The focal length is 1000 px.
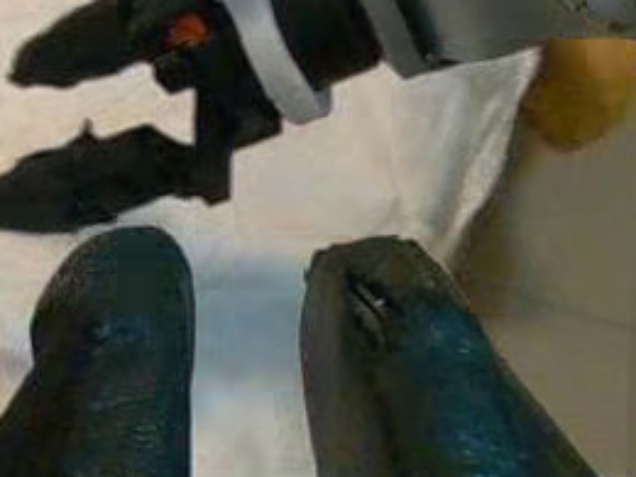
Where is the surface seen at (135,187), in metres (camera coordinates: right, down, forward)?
(-0.056, -0.015, 0.307)

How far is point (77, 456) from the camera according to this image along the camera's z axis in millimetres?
64

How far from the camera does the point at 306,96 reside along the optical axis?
0.992 ft

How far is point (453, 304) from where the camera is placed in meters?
0.084

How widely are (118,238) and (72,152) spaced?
22.3 cm

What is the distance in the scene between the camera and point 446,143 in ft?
1.877

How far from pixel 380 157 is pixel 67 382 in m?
0.463

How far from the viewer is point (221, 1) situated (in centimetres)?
28.3

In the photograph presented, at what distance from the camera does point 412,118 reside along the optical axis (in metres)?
0.564

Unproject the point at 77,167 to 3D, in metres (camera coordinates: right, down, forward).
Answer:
(-0.074, -0.022, 0.305)

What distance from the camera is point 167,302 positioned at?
8.4cm

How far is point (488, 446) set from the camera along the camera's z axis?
6.8 cm

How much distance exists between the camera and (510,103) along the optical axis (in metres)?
0.675

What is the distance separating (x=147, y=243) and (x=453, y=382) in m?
0.034

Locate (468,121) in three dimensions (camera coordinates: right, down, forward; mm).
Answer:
(85, -68, 602)
